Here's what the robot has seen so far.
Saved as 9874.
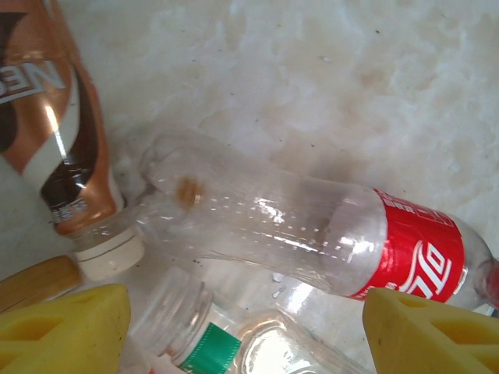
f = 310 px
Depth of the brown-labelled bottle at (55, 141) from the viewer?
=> Approximately 13.4 centimetres.
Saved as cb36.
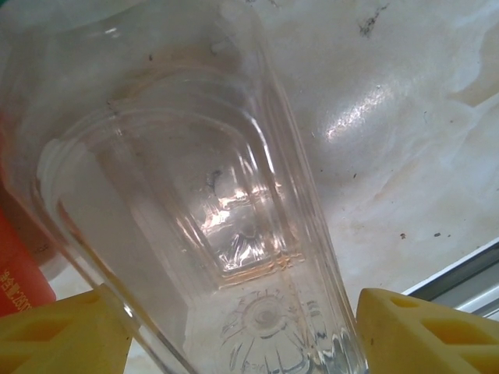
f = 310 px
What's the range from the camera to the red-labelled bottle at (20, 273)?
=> Somewhere near 9.3 centimetres.
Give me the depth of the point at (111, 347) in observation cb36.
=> It's 7.8 centimetres away.
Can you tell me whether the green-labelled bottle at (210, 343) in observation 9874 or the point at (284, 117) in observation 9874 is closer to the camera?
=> I'd say the green-labelled bottle at (210, 343) in observation 9874.
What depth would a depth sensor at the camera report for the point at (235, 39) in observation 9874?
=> Maybe 20.1 centimetres.
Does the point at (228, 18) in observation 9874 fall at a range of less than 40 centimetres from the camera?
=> yes
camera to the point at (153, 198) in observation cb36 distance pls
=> 11.6 centimetres from the camera.
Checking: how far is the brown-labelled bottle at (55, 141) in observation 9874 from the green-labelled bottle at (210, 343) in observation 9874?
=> Close to 11.5 centimetres.
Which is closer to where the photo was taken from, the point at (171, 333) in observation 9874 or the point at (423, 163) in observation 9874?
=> The point at (171, 333) in observation 9874, by the look of it.
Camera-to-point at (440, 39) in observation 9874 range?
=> About 22.9 centimetres from the camera.
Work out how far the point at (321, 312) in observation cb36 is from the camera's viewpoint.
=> 14.7 centimetres.
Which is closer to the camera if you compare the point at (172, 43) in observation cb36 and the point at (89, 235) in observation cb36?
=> The point at (172, 43) in observation cb36 is nearer.
